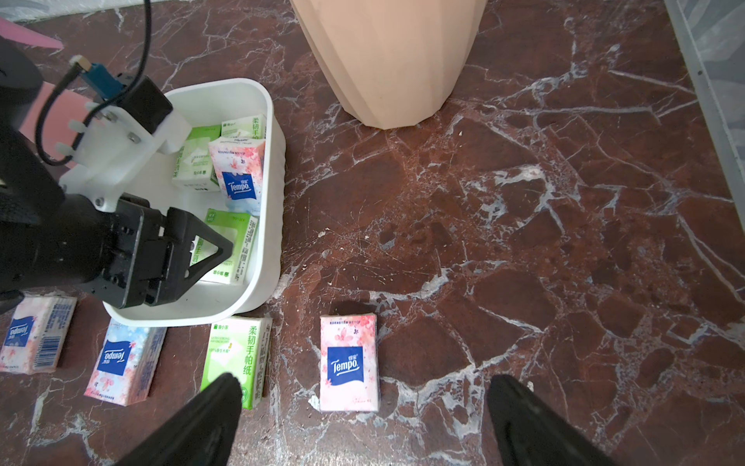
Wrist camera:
If the robot picked up the white storage box at pixel (210,102), which horizontal direction would it need to carry it to reach the pink packet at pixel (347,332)?
[A] right
[B] left
Answer: [A]
Starting at the white storage box at pixel (210,102) in the picture, would you move down or up to reach the pink packet?
[A] down
[B] up
Answer: [A]
